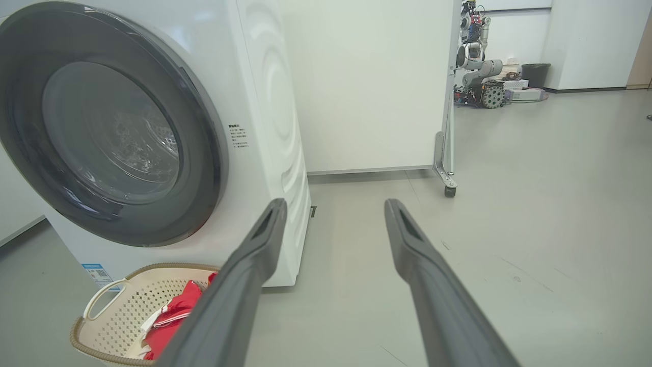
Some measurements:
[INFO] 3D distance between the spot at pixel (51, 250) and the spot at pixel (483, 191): 1802mm
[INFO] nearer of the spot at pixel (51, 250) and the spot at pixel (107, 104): the spot at pixel (107, 104)
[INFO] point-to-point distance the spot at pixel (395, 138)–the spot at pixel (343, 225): 422mm
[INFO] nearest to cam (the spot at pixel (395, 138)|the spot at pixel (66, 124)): the spot at pixel (66, 124)
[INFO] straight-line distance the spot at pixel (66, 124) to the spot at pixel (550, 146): 1919mm
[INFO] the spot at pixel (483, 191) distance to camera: 1002mm
